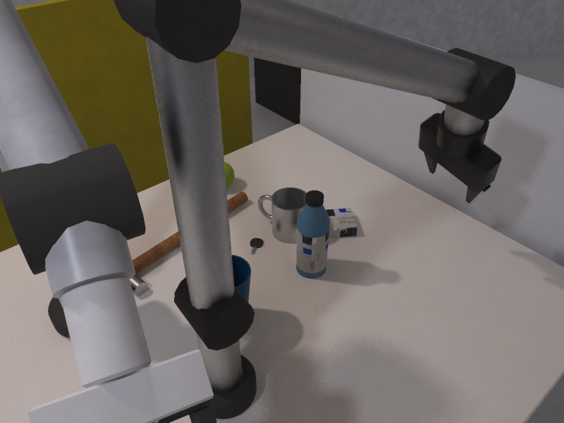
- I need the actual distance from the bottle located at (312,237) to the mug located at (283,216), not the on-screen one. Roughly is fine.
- 115 mm
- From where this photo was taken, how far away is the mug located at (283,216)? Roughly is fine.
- 904 mm
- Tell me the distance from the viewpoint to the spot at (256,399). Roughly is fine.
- 686 mm
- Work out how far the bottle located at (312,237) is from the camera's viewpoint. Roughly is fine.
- 805 mm
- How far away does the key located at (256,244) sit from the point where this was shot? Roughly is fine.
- 938 mm
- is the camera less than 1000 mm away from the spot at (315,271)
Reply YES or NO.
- YES
